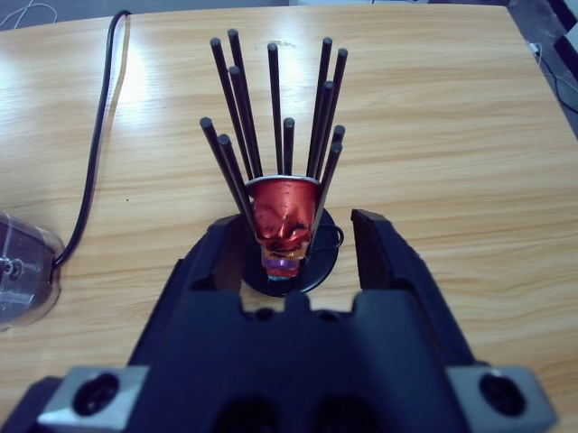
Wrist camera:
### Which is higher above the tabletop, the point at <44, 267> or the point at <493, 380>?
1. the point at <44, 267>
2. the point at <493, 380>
2. the point at <493, 380>

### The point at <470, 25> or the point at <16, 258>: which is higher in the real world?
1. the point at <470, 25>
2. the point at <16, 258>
2. the point at <16, 258>

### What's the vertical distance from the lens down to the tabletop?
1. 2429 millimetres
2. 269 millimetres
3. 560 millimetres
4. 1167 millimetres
2. 269 millimetres

